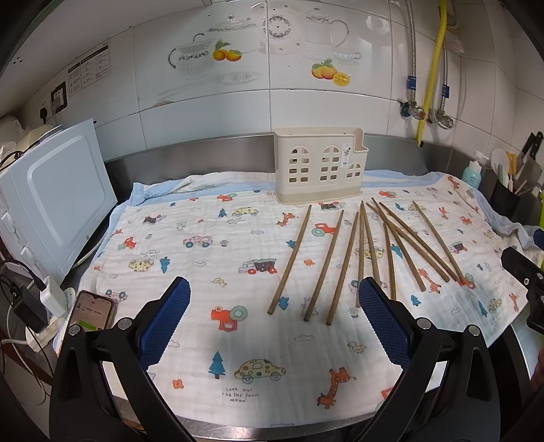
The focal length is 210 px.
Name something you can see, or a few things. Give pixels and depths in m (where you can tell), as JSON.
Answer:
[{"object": "steel table", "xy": [218, 423]}, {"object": "phone", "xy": [94, 315]}, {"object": "white appliance", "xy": [58, 201]}, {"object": "white cloth", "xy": [211, 272], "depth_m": 0.286}, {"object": "cream plastic holder", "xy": [320, 167], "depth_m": 0.384}]

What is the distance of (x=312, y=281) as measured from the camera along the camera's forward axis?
0.271 metres

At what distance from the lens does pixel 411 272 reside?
0.266 m

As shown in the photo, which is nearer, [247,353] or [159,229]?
[247,353]

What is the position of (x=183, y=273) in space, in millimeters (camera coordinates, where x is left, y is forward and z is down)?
(135, 283, 79)

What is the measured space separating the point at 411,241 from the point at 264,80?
0.456 metres

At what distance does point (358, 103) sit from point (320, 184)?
0.265 metres

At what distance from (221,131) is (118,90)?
320mm

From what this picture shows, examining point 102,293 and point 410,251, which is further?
point 410,251

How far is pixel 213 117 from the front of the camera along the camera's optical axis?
44.2 cm

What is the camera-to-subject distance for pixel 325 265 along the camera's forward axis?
290 mm

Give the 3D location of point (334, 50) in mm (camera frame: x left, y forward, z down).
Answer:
(-145, 363, -407)

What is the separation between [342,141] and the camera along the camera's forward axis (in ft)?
1.172

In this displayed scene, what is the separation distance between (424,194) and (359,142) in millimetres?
237

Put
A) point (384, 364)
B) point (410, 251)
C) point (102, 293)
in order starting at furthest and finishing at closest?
1. point (410, 251)
2. point (102, 293)
3. point (384, 364)

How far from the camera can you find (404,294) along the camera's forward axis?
237 mm

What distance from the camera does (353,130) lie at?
16.19 inches

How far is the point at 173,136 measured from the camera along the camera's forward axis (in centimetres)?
45.5
